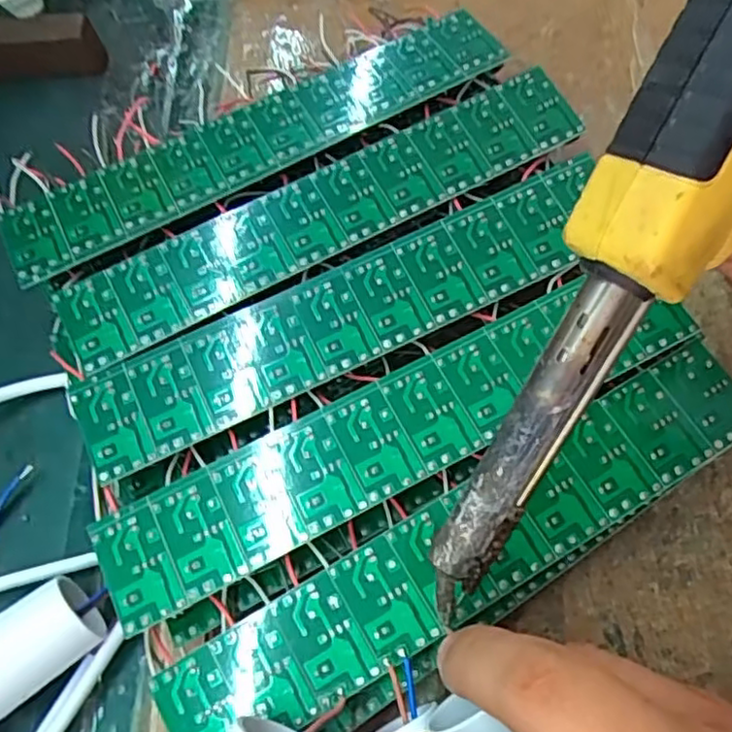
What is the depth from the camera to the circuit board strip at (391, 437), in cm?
21.5
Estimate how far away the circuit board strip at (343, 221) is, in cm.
24.4
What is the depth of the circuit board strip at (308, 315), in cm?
23.0
